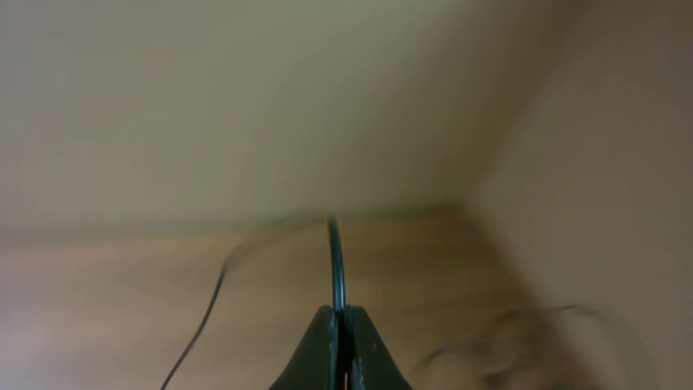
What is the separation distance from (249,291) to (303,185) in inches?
7.93

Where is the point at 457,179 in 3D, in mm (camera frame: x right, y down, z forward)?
(241, -31, 740)

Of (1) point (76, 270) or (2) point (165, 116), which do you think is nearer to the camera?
(2) point (165, 116)

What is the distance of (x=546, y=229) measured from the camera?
2.169 feet

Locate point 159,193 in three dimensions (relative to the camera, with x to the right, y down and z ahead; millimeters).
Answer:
(-291, -1, 556)

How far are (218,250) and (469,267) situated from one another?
18.33 inches

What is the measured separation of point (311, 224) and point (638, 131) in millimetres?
545

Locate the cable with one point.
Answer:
(337, 265)

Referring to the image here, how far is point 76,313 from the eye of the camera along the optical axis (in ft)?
1.557

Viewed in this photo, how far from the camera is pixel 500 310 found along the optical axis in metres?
0.621

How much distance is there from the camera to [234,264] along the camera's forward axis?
0.580 m

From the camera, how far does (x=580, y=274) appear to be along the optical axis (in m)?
0.602

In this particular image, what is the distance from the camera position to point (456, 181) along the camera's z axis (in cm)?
74.2

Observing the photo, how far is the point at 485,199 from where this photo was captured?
31.03 inches

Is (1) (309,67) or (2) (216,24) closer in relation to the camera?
(2) (216,24)

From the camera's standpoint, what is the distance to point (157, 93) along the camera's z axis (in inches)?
17.53

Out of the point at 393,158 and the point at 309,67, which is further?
the point at 393,158

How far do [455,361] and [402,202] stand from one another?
31.9 cm
